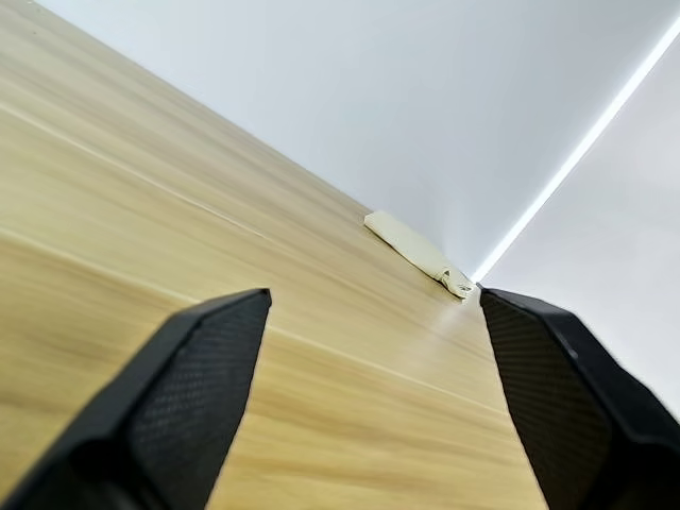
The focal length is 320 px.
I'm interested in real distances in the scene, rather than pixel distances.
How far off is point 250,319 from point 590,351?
77 mm

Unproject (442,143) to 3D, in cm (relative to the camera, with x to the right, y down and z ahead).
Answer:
(19.6, -26.7, 67.0)

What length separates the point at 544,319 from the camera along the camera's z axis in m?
0.067

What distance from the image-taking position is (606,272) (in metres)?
0.663

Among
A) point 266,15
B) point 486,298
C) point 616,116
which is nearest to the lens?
point 486,298

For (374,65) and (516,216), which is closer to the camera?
(374,65)

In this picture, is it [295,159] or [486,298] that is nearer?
[486,298]

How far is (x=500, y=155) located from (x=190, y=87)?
0.630 m

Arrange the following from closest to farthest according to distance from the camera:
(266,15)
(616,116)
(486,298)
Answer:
(486,298)
(266,15)
(616,116)

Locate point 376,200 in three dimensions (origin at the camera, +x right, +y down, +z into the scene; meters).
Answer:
(0.063, -0.158, 0.704)

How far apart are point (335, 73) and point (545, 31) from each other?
0.417 meters

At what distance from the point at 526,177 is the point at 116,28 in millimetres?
831

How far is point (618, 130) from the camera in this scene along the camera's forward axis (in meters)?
0.725

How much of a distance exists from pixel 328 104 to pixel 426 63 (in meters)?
0.194

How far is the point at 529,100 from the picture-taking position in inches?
26.49

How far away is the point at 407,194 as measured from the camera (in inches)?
28.00

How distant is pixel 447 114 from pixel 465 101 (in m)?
0.041

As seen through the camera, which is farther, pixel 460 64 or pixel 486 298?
pixel 460 64

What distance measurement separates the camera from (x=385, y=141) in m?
0.645

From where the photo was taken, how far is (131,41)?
49.3 cm

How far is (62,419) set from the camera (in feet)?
0.342

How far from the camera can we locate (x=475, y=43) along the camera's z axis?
590 millimetres

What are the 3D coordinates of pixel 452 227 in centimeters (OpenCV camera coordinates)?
(25.1, -10.8, 77.9)
